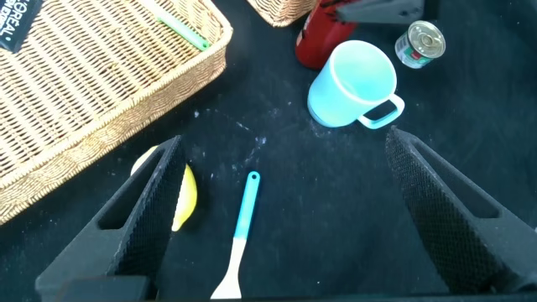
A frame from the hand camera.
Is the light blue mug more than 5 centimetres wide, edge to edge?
yes
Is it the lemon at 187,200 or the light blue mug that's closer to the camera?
the lemon
